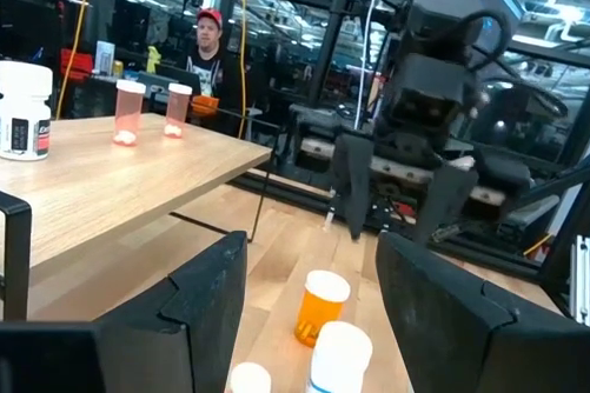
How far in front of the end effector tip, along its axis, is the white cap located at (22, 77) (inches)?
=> 6.9
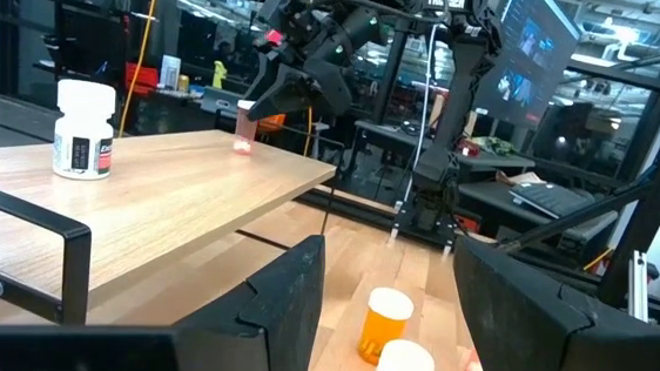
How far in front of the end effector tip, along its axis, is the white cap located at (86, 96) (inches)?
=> 6.8
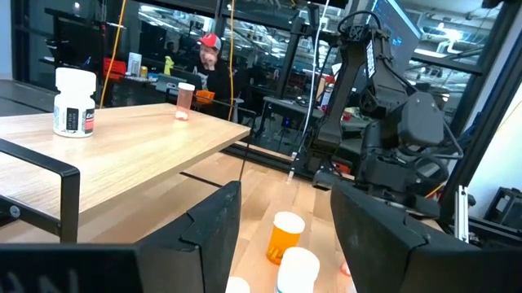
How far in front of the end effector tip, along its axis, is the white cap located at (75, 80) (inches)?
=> 6.8
